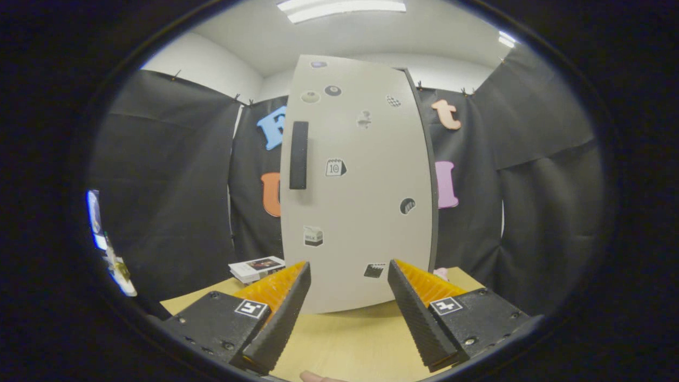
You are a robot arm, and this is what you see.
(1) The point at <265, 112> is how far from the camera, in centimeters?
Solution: Roughly 113.1 centimeters from the viewpoint.
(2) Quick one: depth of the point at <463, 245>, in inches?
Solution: I'd say 33.7 inches.
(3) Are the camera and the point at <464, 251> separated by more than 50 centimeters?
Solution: yes
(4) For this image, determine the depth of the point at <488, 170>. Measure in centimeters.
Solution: Somewhere near 84.7 centimeters.
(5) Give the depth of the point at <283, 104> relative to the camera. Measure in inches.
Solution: Looks like 43.4 inches.
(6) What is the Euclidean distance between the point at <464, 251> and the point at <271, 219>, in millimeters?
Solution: The distance is about 1235 millimeters.
